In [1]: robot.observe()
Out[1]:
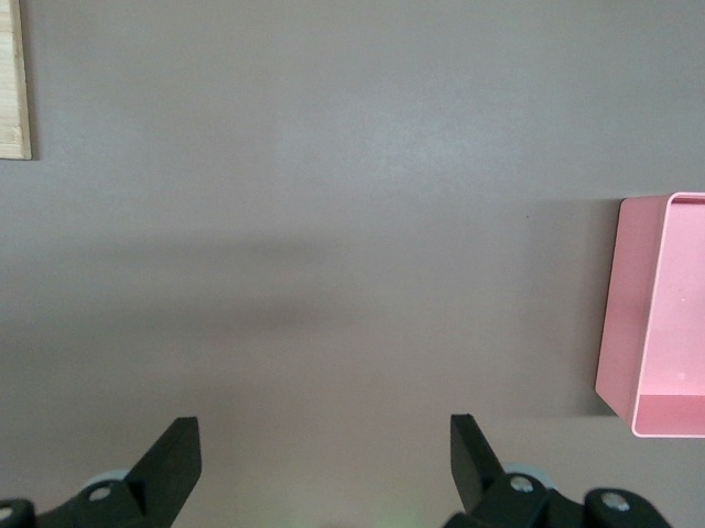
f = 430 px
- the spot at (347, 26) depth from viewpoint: 55 cm
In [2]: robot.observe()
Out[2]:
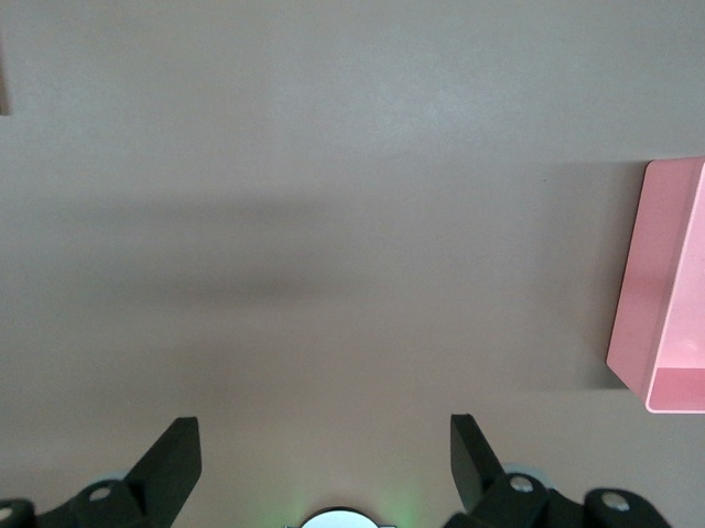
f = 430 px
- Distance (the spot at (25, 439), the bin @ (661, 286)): 92 cm
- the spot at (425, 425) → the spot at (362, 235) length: 31 cm
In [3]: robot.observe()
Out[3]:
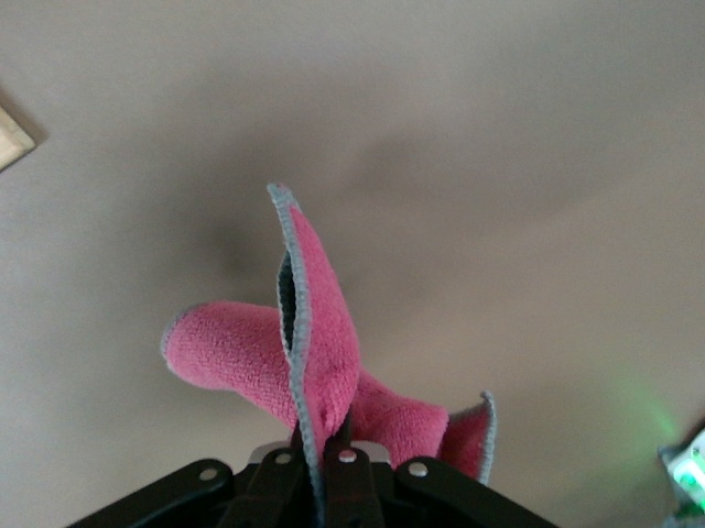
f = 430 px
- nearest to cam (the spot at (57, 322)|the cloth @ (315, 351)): the cloth @ (315, 351)
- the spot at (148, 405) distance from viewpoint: 45 cm
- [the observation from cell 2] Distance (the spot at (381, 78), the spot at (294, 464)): 58 cm
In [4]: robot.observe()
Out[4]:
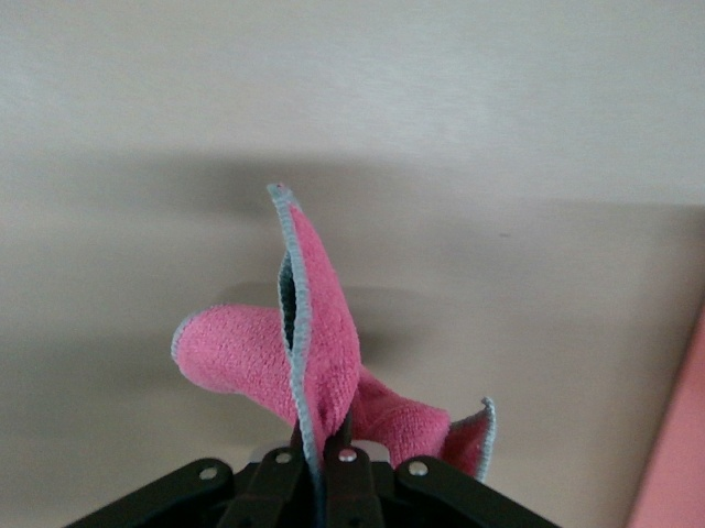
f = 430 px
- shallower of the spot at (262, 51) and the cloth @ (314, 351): the cloth @ (314, 351)
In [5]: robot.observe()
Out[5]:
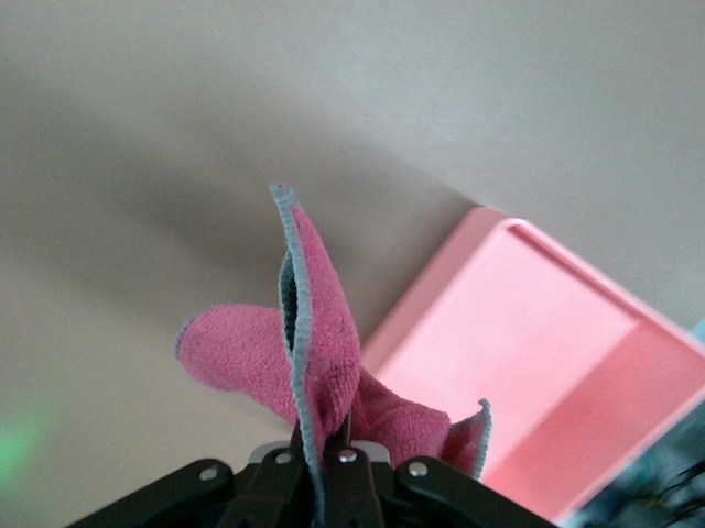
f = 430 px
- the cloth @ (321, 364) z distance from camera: 13 cm
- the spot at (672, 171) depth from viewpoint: 40 cm
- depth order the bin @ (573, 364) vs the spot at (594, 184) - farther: the bin @ (573, 364)
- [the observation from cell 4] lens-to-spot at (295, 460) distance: 12 cm
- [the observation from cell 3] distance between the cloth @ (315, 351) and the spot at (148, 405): 40 cm
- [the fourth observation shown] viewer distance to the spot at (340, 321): 14 cm
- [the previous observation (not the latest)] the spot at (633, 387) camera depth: 28 cm
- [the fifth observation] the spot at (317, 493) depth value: 12 cm
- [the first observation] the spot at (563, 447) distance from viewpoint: 67 cm
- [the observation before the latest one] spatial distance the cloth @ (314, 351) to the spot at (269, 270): 14 cm
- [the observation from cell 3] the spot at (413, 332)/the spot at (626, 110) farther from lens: the spot at (413, 332)
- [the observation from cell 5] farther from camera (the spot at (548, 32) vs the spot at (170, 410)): the spot at (170, 410)
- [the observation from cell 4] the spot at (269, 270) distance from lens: 26 cm
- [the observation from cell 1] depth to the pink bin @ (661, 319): 63 cm
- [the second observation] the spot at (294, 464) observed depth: 67 cm
